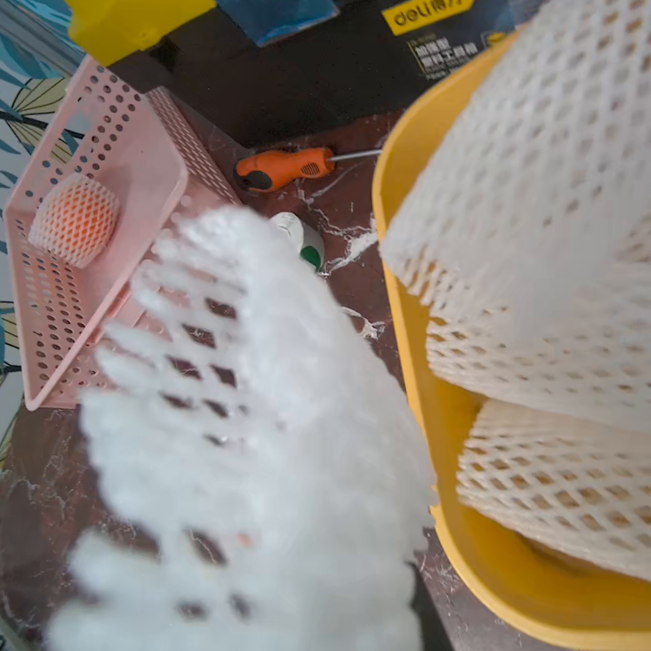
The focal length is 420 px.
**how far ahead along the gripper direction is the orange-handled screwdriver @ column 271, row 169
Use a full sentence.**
Ignoring sideways offset, the orange-handled screwdriver @ column 271, row 169 is ahead of the fingertips along the tool axis by 0.315 meters.

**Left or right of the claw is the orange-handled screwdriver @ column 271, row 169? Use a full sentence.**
The lateral correction needed for the orange-handled screwdriver @ column 271, row 169 is to the left.

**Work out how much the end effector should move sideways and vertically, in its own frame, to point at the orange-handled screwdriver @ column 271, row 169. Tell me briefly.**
Shift 0.083 meters to the left and 0.056 meters up.

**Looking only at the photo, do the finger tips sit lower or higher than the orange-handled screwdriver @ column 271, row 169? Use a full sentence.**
The finger tips are lower in the photo.

